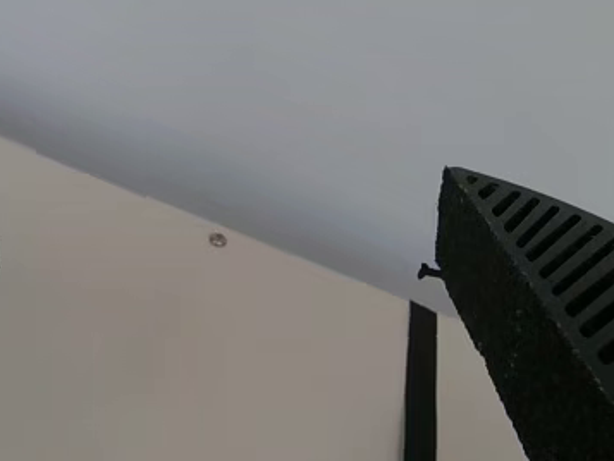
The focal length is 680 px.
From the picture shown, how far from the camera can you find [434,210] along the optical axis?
1.883ft

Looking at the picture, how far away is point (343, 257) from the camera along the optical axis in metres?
0.609

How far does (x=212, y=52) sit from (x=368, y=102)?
0.417ft

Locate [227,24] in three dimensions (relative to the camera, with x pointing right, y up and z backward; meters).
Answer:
(-0.060, 0.155, -0.501)

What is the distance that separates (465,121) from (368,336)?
0.589ft

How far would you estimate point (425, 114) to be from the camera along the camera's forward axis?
20.57 inches

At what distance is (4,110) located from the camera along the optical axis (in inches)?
22.37

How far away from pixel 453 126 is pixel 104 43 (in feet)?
0.927

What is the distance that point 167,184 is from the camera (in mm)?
587

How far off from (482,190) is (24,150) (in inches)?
19.70

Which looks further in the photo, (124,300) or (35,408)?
(124,300)

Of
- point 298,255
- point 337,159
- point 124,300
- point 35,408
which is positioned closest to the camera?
point 35,408

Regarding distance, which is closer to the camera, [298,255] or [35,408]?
[35,408]

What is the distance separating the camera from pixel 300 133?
0.546 meters

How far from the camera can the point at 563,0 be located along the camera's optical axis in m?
0.459

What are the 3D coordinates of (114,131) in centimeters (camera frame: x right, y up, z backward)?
(-16.5, 8.5, -56.6)

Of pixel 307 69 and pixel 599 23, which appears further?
pixel 307 69

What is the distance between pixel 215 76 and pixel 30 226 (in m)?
0.182

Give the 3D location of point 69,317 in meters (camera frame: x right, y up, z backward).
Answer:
(-0.156, -0.057, -0.436)

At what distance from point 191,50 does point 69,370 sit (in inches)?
10.12

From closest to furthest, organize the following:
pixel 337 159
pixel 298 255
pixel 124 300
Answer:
1. pixel 124 300
2. pixel 337 159
3. pixel 298 255

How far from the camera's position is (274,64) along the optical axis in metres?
0.515

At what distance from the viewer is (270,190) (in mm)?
578
